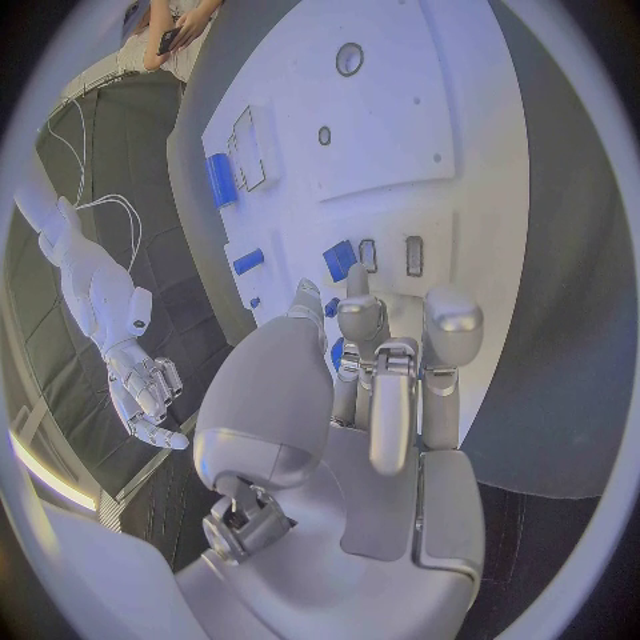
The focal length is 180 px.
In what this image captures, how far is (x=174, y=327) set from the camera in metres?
0.862

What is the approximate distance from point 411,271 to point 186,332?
4.071 ft

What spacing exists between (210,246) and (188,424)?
1095 millimetres

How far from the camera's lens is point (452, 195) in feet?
0.280

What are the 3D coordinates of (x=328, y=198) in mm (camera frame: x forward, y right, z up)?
(135, 5, 82)

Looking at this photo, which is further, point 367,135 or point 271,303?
point 271,303

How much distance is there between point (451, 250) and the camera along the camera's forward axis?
0.312ft

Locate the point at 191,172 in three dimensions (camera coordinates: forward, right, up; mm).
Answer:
(297, -303, 279)

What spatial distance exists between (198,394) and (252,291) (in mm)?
1231

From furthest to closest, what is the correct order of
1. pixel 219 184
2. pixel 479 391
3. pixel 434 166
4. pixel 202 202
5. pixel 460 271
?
pixel 202 202, pixel 219 184, pixel 479 391, pixel 460 271, pixel 434 166

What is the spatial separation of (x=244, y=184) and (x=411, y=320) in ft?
0.717

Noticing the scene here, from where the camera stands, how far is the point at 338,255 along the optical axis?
136mm

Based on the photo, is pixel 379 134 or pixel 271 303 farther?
pixel 271 303

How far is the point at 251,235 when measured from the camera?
231 millimetres

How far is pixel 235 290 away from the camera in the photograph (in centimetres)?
37.4

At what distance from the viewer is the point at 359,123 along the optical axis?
9.3 centimetres

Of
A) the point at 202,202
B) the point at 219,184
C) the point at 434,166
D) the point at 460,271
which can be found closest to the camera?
the point at 434,166

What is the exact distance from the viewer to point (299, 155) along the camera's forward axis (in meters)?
0.138

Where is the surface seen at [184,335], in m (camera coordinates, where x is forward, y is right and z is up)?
(0.940, -0.866, -0.059)

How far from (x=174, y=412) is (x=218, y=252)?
1.125 meters

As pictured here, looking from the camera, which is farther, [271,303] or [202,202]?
[202,202]

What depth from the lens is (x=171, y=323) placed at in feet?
2.766

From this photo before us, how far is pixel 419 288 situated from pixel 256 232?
8.12 inches
